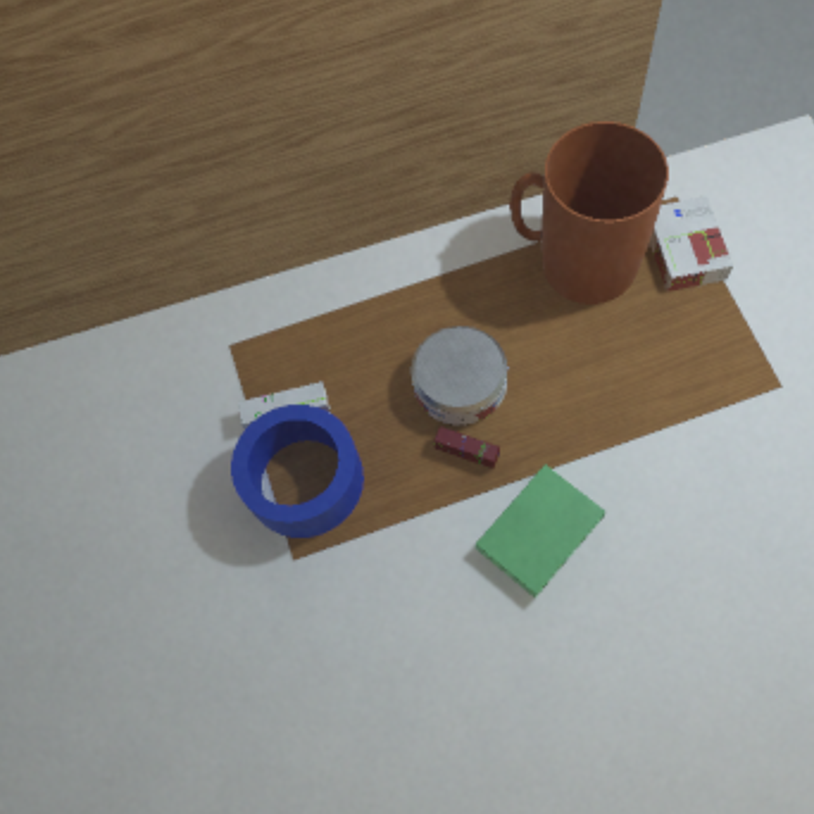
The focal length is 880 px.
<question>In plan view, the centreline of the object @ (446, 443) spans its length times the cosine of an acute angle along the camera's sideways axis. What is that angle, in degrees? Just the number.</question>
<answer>22</answer>
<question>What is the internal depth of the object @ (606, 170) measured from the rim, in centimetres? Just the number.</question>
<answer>13</answer>
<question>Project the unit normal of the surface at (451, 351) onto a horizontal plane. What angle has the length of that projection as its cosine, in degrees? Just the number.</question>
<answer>90</answer>
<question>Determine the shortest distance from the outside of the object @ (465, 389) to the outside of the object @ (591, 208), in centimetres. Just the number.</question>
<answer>9</answer>
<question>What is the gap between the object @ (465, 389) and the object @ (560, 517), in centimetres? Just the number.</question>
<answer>7</answer>
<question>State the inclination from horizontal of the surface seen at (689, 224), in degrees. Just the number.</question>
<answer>0</answer>
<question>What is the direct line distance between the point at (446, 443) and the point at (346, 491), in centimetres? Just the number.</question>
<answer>10</answer>
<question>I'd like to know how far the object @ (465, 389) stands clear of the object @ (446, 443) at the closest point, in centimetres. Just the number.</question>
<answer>1</answer>
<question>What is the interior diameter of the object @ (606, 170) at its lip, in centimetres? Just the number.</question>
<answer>10</answer>
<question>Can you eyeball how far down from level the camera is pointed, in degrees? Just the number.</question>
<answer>65</answer>
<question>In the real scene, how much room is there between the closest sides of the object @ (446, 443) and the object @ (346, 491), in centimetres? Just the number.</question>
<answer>7</answer>
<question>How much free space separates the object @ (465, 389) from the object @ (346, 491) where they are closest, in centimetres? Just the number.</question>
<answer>7</answer>
